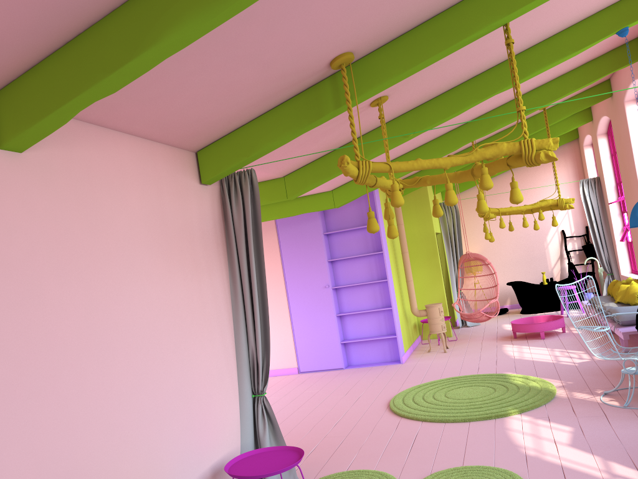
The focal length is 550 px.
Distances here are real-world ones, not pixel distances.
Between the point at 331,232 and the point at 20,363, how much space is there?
6967 mm

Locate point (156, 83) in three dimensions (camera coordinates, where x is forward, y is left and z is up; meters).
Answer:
(3.40, 1.00, 1.00)

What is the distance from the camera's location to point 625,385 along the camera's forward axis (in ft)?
19.7

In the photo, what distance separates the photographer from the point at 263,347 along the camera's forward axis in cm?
500

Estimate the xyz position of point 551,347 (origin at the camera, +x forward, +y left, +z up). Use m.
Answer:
(8.59, -3.62, -1.57)

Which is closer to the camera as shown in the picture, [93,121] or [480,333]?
[93,121]

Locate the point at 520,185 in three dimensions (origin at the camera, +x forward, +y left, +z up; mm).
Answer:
(13609, -4964, 1485)

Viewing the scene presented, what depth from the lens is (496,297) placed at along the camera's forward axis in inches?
408

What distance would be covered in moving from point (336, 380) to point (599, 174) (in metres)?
7.10

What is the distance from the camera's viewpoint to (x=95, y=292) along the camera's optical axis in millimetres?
3332

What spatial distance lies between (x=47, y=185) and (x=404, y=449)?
379cm

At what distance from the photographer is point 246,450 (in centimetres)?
469

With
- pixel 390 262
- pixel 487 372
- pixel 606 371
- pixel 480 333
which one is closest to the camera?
pixel 606 371

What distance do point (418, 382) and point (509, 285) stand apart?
23.0 feet

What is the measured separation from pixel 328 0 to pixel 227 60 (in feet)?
2.36

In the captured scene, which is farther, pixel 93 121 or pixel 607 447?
pixel 607 447

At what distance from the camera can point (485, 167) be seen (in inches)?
163

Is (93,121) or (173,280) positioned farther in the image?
(173,280)

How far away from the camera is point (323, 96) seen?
14.4 feet

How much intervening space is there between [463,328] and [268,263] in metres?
4.74

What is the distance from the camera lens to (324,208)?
8628 mm

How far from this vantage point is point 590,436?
4750 mm

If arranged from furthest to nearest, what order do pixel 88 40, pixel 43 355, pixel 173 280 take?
pixel 173 280
pixel 43 355
pixel 88 40
